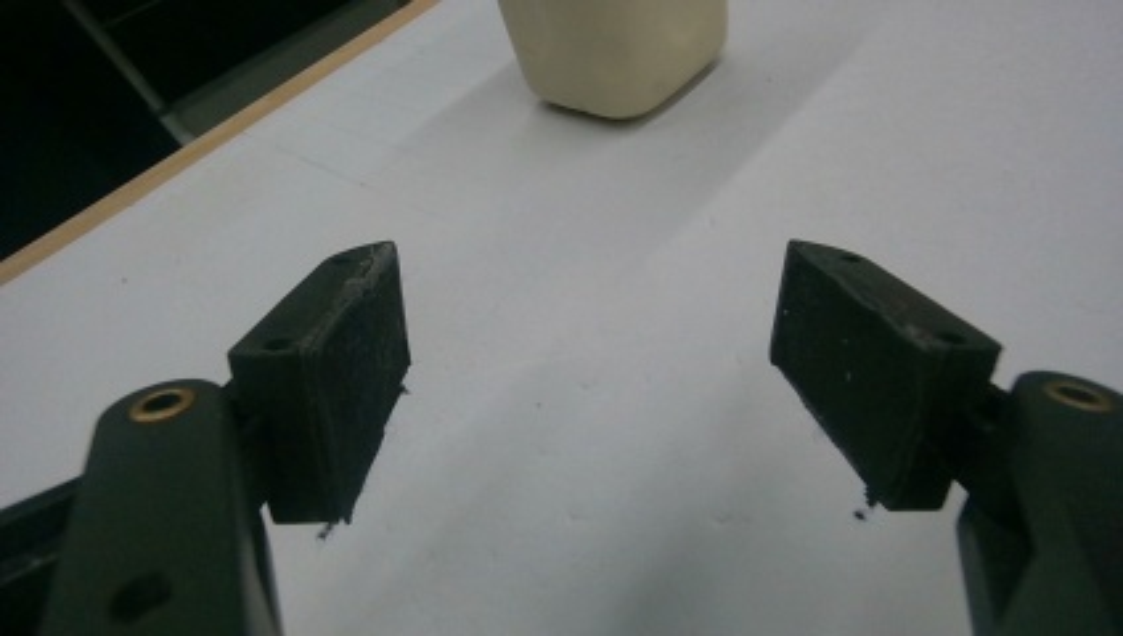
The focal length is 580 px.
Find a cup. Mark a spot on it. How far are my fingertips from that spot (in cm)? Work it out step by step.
Where the fingertips would meet: pixel (587, 294), depth ≈ 10.8 cm
Cup: pixel (615, 51), depth ≈ 22.9 cm
Forward = object depth - fingertip depth = 22.9 - 10.8 = 12.1 cm
Right of the fingertips ≈ 1.7 cm
Down from the fingertips ≈ -10.2 cm
Straight-line distance = sqrt(forward^2 + right^2 + down^2) = sqrt(12.1^2 + 1.7^2 + (-10.2)^2) = 15.9 cm
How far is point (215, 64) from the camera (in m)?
1.427
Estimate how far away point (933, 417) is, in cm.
7.6
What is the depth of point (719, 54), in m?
0.281
